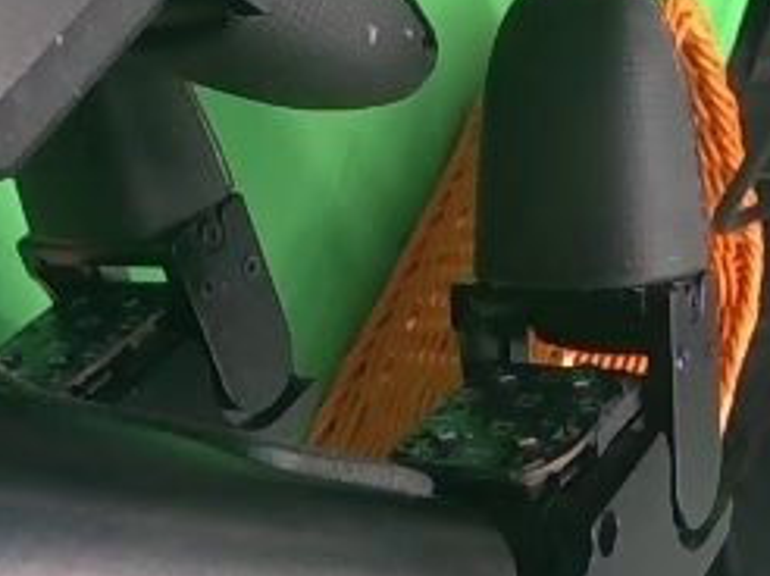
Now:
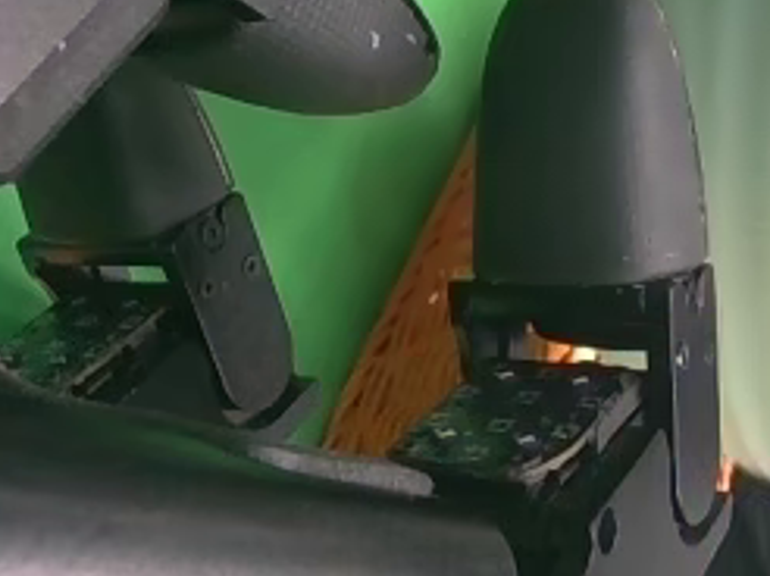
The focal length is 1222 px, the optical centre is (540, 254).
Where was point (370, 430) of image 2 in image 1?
hidden
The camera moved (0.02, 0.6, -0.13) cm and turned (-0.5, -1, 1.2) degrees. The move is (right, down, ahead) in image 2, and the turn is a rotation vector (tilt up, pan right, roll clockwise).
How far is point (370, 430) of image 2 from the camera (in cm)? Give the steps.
Match in image 1: hidden, so can't triangulate
Estimated depth ≈ 38.4 cm
